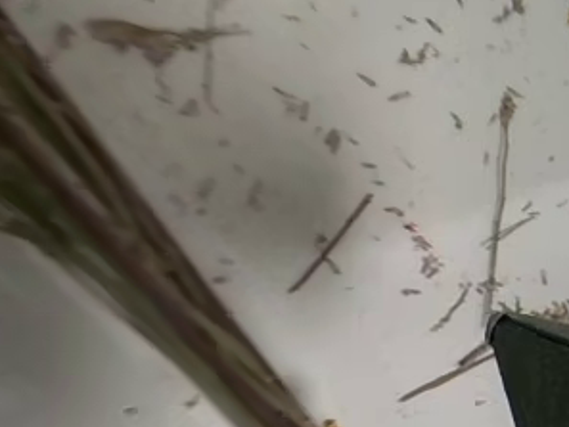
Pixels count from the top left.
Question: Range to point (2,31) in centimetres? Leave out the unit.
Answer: 11.6

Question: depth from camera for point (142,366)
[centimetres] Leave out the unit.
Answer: 12.7

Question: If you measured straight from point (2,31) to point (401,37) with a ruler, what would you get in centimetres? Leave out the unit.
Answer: 7.5

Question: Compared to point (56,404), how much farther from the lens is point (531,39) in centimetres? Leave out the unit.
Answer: 4.4

